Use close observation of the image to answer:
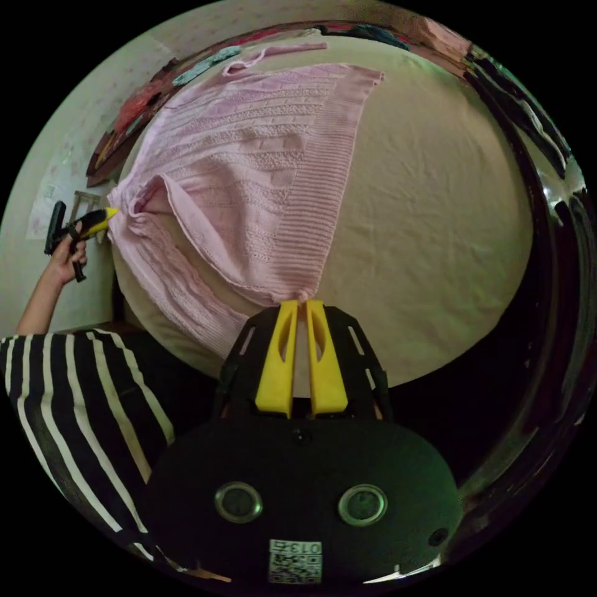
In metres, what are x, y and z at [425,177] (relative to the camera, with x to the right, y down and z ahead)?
(0.144, -0.142, 0.136)

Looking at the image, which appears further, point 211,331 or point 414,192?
point 211,331

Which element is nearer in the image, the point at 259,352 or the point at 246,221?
the point at 259,352

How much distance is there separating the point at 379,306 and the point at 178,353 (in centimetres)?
28.1

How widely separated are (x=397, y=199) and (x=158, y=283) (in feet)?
1.056

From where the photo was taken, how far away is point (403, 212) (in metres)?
0.147

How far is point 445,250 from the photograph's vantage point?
0.142 metres

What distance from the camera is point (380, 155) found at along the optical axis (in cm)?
14.3

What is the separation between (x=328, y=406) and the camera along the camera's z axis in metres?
0.059

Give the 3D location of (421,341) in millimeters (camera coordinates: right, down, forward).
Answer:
(131, 41, 157)

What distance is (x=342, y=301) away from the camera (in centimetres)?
16.8

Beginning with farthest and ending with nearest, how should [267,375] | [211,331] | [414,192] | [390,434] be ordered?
1. [211,331]
2. [414,192]
3. [267,375]
4. [390,434]

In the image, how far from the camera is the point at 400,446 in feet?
0.127

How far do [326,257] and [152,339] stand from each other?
0.305 m

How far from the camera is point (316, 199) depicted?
0.157 metres

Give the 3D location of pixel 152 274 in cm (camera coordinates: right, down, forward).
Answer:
(-22.1, -4.2, 20.5)

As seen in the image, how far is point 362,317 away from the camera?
0.166 metres

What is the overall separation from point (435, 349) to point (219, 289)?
25.8 cm

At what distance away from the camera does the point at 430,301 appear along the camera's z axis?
0.151 metres

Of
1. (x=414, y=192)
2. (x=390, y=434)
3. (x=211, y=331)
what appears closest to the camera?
(x=390, y=434)

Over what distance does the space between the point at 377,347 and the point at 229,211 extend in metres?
0.222

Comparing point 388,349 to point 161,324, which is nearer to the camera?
point 388,349

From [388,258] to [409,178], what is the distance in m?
0.101
